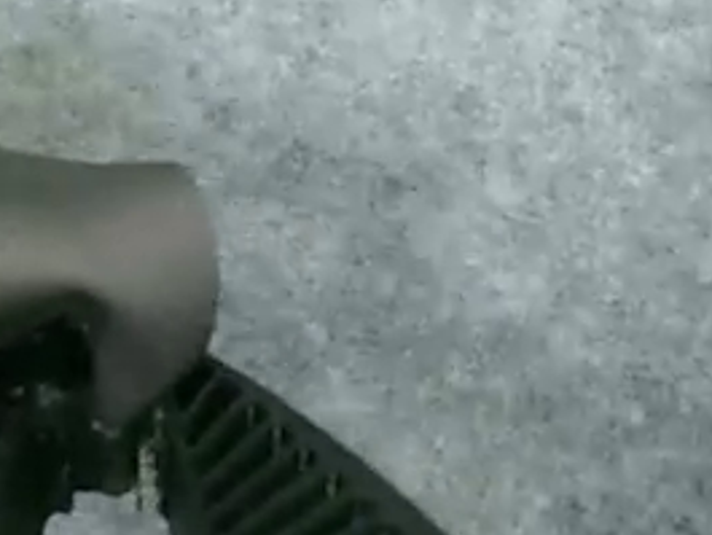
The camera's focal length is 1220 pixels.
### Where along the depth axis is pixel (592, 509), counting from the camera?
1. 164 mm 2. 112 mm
1

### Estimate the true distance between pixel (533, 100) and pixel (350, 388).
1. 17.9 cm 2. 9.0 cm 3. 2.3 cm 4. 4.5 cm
4

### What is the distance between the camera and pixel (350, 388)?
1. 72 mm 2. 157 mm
2

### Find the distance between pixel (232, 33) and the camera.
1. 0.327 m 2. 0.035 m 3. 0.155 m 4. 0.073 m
3

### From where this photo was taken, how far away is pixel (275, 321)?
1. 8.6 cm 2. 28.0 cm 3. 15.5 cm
3

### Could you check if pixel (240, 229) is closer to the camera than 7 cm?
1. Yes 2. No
2

